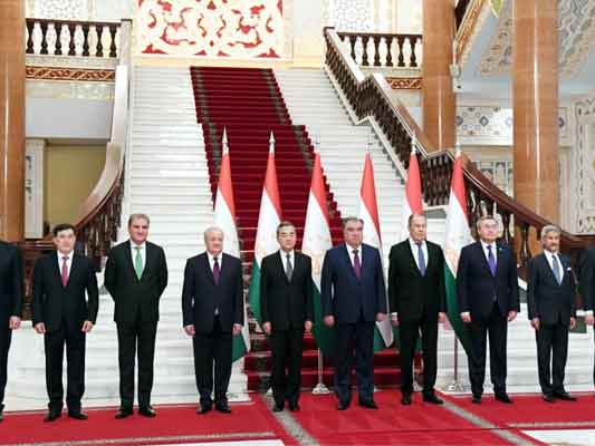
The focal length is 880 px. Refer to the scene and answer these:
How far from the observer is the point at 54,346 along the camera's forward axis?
5.19 metres

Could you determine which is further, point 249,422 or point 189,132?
point 189,132

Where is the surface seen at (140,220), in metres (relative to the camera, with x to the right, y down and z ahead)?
(-0.94, -0.02, 5.27)

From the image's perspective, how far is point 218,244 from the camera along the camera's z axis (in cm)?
543

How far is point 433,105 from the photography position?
13509 mm

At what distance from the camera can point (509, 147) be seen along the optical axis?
47.4ft

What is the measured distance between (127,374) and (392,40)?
1093 centimetres

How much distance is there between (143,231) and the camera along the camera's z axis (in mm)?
5246

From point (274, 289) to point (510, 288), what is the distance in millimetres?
1545

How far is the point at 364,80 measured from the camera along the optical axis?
40.1 ft

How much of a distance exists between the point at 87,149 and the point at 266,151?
5.27m

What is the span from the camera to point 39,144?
14.4 metres

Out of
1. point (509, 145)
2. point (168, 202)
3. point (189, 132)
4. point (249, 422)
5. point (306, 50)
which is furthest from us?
point (306, 50)

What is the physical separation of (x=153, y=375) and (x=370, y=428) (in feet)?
5.27

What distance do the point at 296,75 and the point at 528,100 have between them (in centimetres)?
548

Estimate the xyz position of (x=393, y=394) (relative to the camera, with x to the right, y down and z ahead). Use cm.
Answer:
(66, 118, 600)

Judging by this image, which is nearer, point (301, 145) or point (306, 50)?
point (301, 145)

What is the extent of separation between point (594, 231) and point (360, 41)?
18.4ft

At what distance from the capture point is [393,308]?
564cm

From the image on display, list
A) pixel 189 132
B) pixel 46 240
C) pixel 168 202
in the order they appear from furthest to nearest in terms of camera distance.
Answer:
pixel 189 132
pixel 168 202
pixel 46 240

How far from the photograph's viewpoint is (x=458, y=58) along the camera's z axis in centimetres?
1338

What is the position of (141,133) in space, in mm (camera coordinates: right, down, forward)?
(-1974, -1135, 11112)

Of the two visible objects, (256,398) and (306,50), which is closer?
(256,398)
